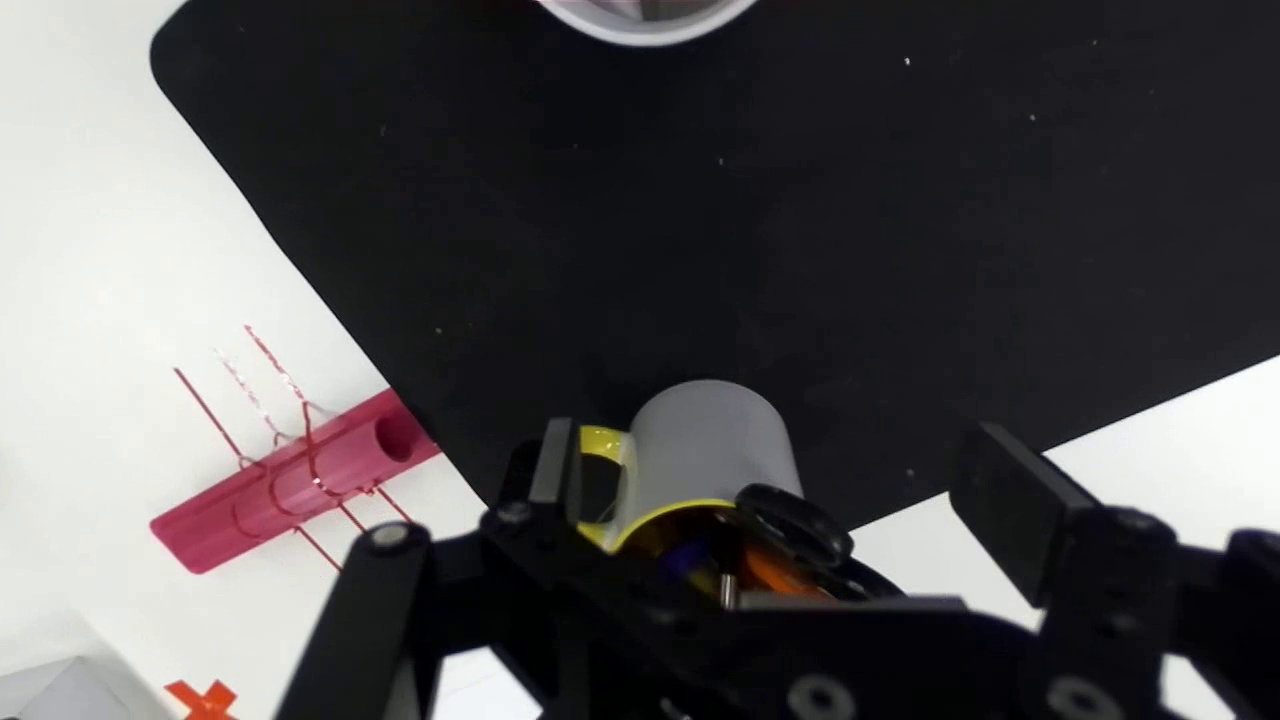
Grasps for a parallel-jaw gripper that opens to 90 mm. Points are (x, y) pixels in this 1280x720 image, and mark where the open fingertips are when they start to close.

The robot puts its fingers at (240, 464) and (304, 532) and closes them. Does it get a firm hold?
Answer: Yes

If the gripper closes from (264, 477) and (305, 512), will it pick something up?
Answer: No

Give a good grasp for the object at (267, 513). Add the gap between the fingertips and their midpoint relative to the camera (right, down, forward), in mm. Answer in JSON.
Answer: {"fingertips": [[250, 453], [317, 531]], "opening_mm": 57, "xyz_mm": [-190, 74, 377]}

